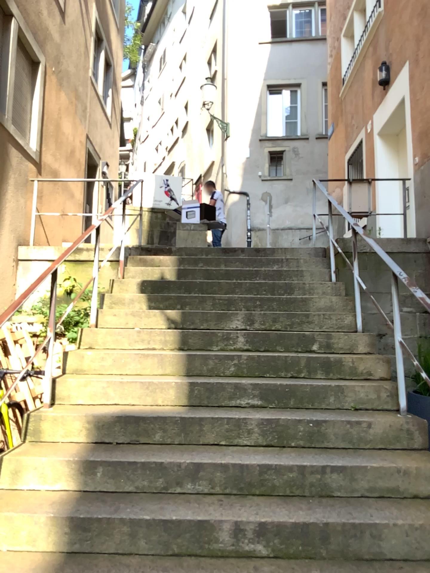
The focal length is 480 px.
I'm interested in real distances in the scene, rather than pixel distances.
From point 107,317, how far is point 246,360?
1.38 meters

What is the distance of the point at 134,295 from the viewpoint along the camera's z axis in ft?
15.1

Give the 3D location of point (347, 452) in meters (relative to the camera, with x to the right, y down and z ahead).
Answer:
(0.73, 0.94, 2.66)

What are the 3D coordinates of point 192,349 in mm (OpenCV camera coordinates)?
(-177, 489, 3613)

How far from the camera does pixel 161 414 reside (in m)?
2.95

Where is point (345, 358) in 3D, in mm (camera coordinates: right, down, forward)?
(948, 539, 3496)

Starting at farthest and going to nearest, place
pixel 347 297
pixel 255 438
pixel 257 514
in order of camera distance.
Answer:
pixel 347 297
pixel 255 438
pixel 257 514

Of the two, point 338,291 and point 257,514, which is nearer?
point 257,514

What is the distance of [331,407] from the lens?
301cm

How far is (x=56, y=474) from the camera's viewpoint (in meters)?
2.51

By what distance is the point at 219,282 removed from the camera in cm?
490

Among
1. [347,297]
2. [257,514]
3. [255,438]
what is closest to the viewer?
[257,514]

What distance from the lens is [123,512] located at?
86.9 inches

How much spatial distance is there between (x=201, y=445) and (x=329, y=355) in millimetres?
1283

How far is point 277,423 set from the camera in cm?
288

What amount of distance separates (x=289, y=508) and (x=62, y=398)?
63.7 inches

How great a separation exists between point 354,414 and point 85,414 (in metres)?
1.66

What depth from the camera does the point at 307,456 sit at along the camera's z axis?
2623 millimetres

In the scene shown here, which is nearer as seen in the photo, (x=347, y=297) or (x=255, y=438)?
(x=255, y=438)

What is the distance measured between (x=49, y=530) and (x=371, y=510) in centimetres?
151

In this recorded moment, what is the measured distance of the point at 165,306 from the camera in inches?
171

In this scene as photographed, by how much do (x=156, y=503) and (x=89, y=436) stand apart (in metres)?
0.70
